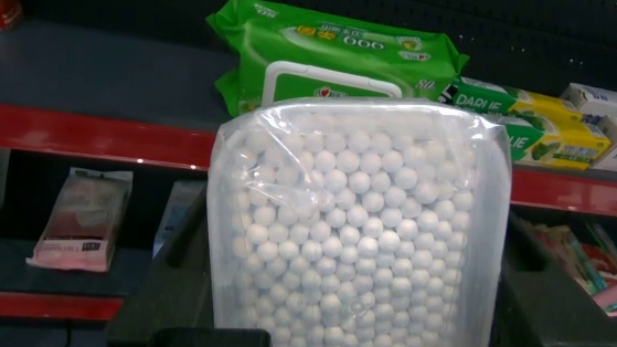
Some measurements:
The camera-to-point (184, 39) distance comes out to 17 inches.
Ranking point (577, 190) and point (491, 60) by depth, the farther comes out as point (491, 60).
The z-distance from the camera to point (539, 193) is 17 inches.
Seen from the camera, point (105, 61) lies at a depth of 15 inches.
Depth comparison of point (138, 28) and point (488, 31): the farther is point (488, 31).
